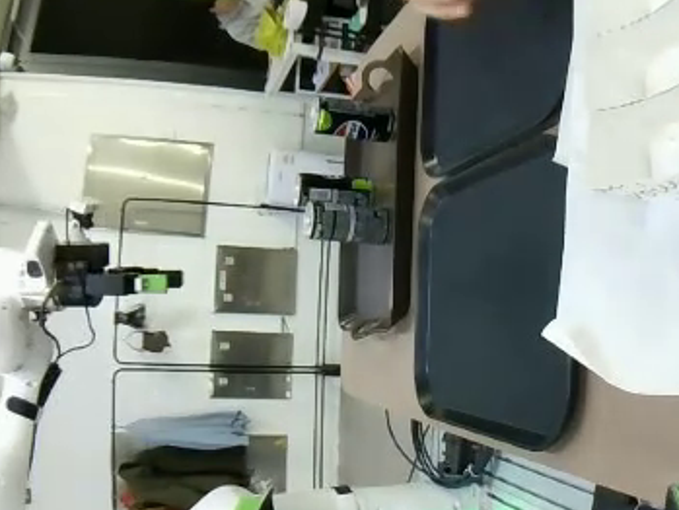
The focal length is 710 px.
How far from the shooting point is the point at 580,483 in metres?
0.706

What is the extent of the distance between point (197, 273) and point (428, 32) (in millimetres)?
3578

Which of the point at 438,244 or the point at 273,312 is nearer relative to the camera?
the point at 438,244

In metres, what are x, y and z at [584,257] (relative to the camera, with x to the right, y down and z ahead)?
(0.158, 0.000, 0.441)

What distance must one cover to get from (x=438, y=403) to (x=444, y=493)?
34.2cm

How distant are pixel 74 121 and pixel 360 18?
2009 mm

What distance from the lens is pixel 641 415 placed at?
0.435m

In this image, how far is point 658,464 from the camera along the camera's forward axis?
0.412 meters

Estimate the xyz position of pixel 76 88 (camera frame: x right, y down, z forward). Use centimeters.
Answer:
(-166.6, -105.4, 420.9)

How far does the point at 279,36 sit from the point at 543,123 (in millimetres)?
3163

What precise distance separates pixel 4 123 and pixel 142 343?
164.1cm

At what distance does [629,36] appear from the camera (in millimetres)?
405

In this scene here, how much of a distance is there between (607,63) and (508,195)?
21.5 cm

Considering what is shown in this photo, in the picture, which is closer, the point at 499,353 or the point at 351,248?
the point at 499,353

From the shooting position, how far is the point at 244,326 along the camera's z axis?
4.315 m

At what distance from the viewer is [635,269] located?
411 mm

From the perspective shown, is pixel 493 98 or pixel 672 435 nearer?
pixel 672 435

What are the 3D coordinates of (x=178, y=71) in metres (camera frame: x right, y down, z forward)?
(-1.037, -1.163, 4.341)

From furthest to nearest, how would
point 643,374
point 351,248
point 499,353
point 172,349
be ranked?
point 172,349 > point 351,248 > point 499,353 > point 643,374

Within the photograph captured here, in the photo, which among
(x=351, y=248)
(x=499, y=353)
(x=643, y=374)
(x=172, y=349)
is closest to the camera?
(x=643, y=374)

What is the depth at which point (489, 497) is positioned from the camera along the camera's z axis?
913mm

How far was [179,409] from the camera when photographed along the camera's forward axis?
13.746 feet

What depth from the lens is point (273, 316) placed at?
4.357 meters
